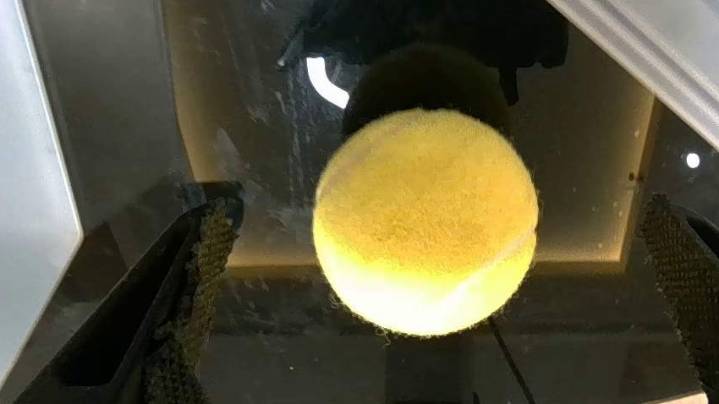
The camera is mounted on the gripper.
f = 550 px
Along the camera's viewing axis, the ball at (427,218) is 5.3 inches out.
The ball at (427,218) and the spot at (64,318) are 7.6 inches apart.
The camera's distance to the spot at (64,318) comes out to 9.8 inches.
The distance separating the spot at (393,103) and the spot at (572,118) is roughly 2.3 inches.
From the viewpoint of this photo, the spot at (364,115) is 7.2 inches away.
